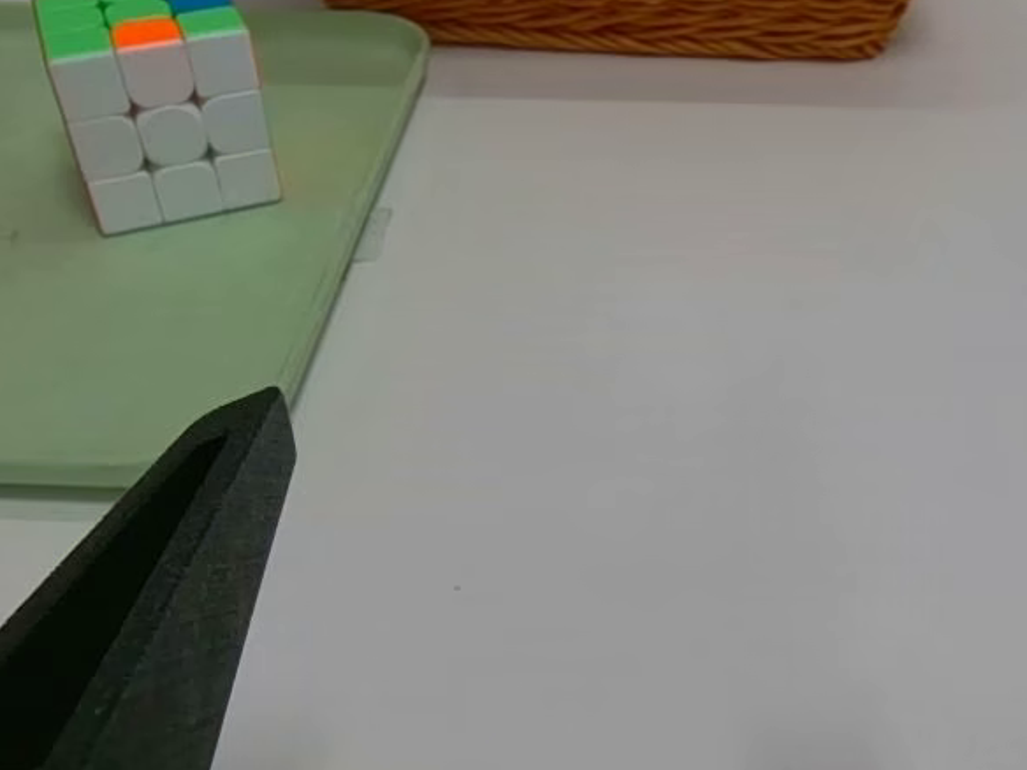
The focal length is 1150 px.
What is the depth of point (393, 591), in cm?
24.2
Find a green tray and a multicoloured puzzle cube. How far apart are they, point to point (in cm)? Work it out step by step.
Green tray: pixel (2, 354), depth ≈ 29.7 cm
Multicoloured puzzle cube: pixel (150, 50), depth ≈ 31.0 cm
Gap in the image plane ≈ 9.1 cm
Depth gap = 31.0 − 29.7 = 1.3 cm
Straight-line distance = √(gap in the image plane² + depth gap²) = √(9.1² + 1.3²) = 9.2 cm
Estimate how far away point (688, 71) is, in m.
0.437
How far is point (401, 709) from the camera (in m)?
0.220
